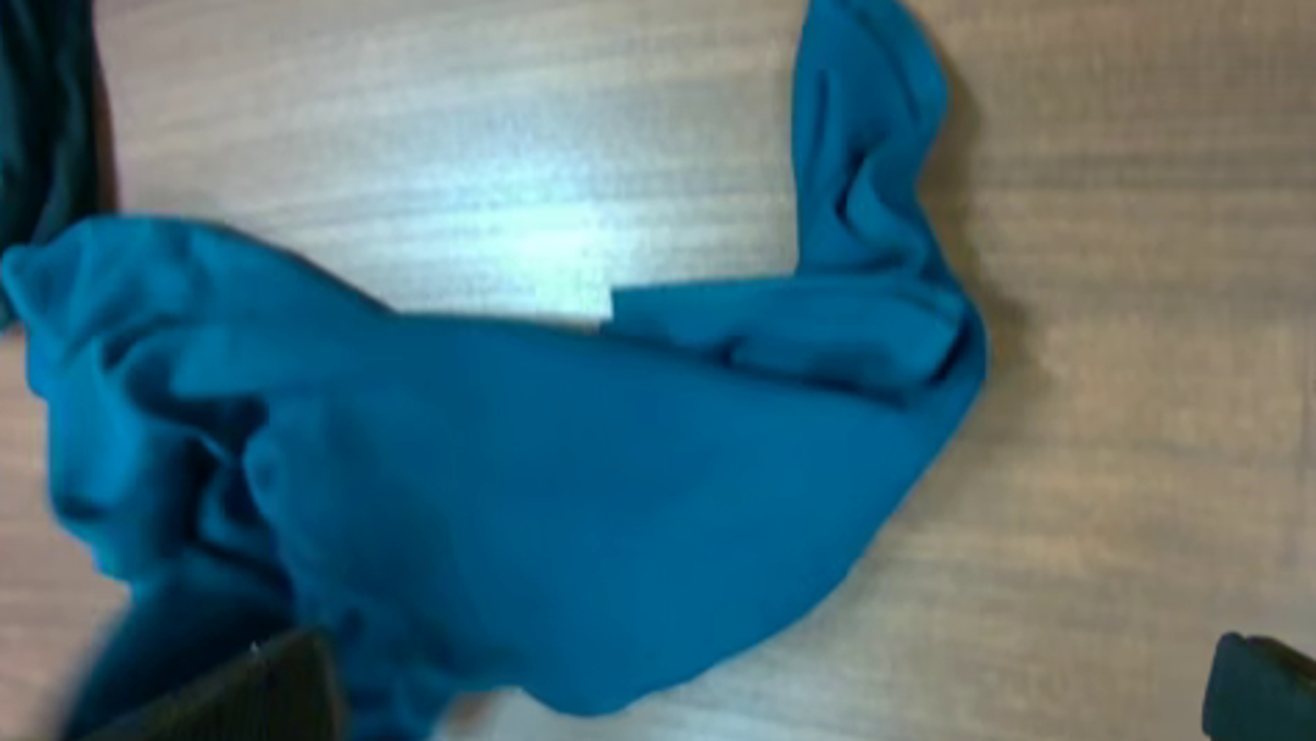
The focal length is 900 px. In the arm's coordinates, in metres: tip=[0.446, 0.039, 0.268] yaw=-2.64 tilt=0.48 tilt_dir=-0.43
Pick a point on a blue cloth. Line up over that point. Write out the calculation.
Blue cloth: at (553, 509)
Where the gripper would land: (1003, 405)
Gap right in the picture: about -0.200 m
Gap up in the picture: about -0.055 m
Picture right, in the arm's axes = (cos(yaw), sin(yaw)) = (cos(-2.64), sin(-2.64)) = (-0.877, -0.481)
Picture up, in the arm's axes = (-sin(yaw), cos(yaw)) = (0.481, -0.877)
Move = gap right * picture right + gap up * picture up = -0.200 * (-0.877, -0.481) + (-0.055) * (0.481, -0.877) = (0.149, 0.144) m
New position = tip + move = (0.446, 0.039) + (0.149, 0.144) = (0.595, 0.183) m
Distance to move = sqrt(0.149^2 + 0.144^2) = 0.207 m
Lined up to begin with (within 0.02 m)? 0.207 >= 0.02, so no
